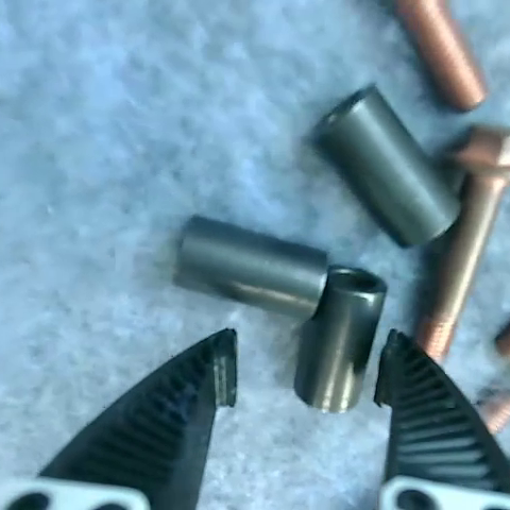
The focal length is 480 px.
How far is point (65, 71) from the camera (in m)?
0.11
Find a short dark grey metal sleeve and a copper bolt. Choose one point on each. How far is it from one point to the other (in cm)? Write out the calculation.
Short dark grey metal sleeve: pixel (360, 135), depth: about 9.9 cm
Copper bolt: pixel (426, 18), depth: about 9.8 cm
Gap in the image plane: about 2.7 cm
Depth gap = 9.9 - 9.8 = 0.1 cm
Straight-line distance = sqrt(gap in the image plane^2 + depth gap^2) = sqrt(2.7^2 + 0.1^2) = 2.7 cm
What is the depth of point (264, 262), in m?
0.11
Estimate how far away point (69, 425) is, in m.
0.14
